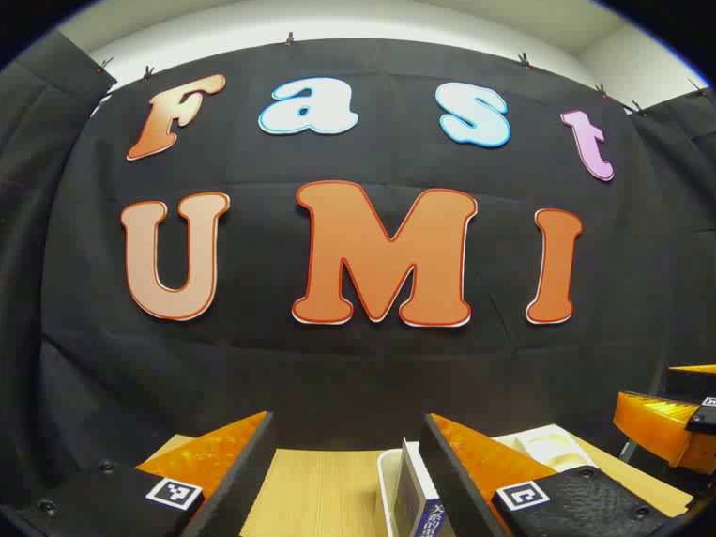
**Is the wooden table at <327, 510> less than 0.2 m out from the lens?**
No

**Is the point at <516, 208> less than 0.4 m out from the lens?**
No

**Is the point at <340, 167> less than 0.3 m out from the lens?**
No

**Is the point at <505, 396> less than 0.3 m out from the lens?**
No

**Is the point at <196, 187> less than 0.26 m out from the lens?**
No

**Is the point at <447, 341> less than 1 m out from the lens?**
Yes

